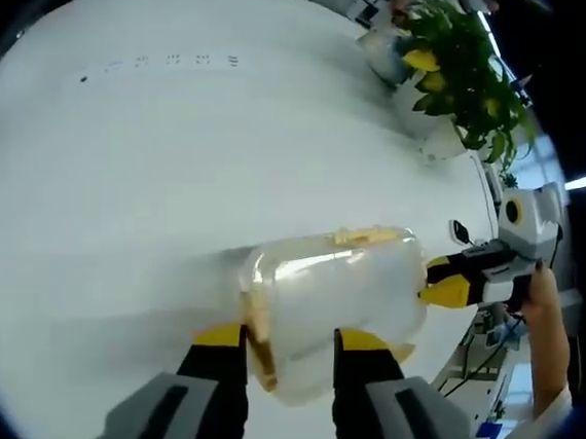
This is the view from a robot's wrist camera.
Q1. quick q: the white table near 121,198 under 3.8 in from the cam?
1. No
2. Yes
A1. 1

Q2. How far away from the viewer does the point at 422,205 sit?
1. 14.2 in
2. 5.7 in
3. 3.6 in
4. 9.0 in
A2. 1

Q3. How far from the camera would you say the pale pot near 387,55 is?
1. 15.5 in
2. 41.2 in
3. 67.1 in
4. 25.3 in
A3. 1

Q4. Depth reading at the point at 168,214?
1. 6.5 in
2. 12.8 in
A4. 1

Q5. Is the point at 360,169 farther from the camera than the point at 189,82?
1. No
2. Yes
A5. 2

